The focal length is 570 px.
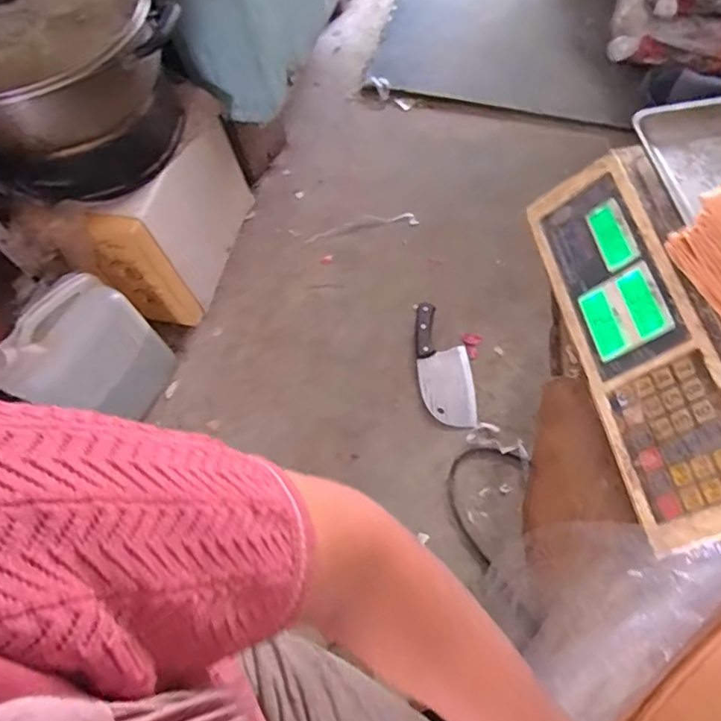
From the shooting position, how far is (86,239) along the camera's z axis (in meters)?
0.90

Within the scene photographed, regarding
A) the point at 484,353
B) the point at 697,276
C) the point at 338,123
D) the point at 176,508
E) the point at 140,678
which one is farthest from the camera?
the point at 338,123

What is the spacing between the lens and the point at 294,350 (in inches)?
42.84

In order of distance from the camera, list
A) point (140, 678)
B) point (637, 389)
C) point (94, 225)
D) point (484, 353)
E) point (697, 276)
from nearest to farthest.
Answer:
point (140, 678) < point (697, 276) < point (637, 389) < point (94, 225) < point (484, 353)

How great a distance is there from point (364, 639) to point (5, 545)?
0.663 ft

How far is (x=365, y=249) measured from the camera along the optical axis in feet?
3.86

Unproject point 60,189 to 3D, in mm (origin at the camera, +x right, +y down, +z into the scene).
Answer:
(-413, -241, 881)

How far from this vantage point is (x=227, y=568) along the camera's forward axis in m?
0.22

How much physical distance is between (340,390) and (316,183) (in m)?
0.49

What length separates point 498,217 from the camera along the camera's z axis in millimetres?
1097

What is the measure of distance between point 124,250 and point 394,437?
0.50m

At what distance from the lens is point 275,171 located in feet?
4.19

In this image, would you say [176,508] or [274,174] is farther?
[274,174]

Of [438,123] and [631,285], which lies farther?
[438,123]

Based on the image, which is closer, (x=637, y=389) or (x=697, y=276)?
(x=697, y=276)

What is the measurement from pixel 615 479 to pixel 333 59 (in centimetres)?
129.8

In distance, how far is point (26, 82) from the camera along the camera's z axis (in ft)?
2.32

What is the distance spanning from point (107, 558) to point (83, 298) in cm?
75.7

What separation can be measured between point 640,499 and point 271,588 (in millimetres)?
288

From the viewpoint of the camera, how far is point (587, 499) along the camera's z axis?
18.05 inches

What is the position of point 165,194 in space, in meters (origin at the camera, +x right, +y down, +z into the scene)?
(-0.287, -0.252, 0.927)

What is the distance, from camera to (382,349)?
1.06m

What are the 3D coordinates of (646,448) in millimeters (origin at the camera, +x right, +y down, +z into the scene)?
(213, 65, 398)
